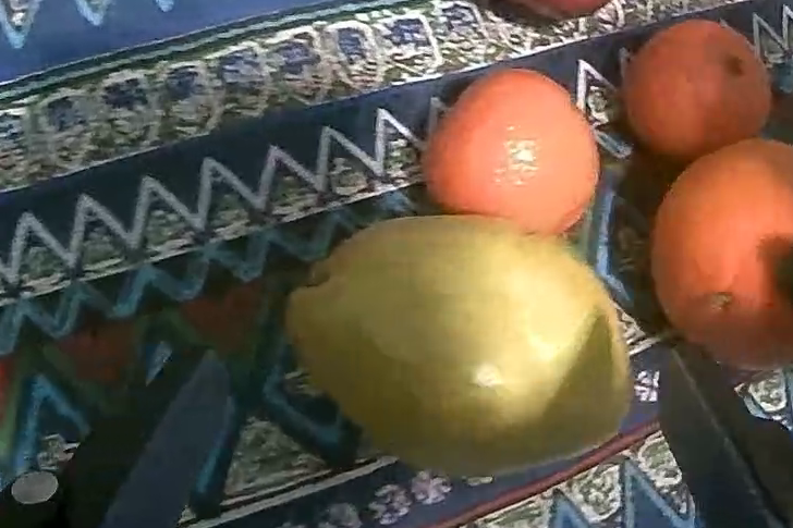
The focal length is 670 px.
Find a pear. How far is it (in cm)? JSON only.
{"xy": [463, 340], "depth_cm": 12.7}
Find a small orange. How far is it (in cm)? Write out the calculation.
Location: (511, 152)
Opposite edges: (435, 128), (598, 167)
Apparent size = √((598 − 435)² + (167 − 128)²) = 168 px
True size ≈ 4.4 cm
Distance from the camera = focal length × true size ÷ apparent size = 670 × 4.4 ÷ 168 = 17.5 cm
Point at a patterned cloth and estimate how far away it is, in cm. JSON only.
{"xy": [9, 70], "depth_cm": 16.3}
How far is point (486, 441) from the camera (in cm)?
12.8
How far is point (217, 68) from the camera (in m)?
0.186
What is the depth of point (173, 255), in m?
0.170
